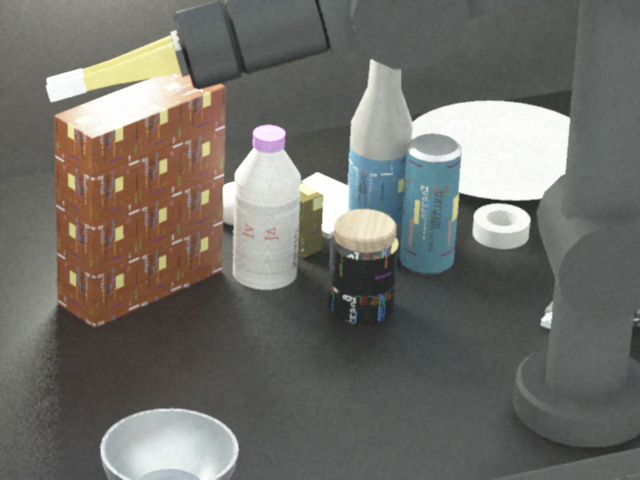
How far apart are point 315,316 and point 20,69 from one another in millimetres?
426

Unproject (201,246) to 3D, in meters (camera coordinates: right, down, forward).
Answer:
(-0.114, 0.006, 2.441)

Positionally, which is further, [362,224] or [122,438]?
[362,224]

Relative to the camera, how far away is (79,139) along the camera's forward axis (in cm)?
229.3

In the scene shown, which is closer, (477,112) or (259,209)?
(259,209)

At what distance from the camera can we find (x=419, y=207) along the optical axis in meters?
2.45

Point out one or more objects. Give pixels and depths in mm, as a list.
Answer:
- can [430,203]: 2440 mm
- box [138,196]: 2350 mm

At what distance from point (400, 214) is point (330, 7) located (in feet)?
1.57

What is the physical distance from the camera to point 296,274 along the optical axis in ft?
8.12

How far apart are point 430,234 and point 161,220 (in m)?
0.27

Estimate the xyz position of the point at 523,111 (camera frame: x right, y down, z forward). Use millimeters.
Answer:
(220, -139, 2745)

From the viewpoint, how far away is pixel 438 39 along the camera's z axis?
6.726 feet

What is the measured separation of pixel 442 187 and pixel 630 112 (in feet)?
1.20

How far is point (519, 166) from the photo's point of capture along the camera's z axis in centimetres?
267.2

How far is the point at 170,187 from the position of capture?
2.38 metres

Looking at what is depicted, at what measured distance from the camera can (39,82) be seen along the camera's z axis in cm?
260.3

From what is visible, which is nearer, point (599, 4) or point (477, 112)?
point (599, 4)

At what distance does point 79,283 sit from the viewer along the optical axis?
7.793 feet
